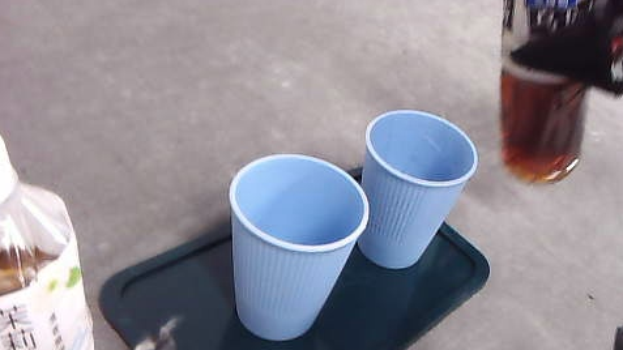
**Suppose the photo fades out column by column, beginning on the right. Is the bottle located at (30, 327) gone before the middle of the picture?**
no

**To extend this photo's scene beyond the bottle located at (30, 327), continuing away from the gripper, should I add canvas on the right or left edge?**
left

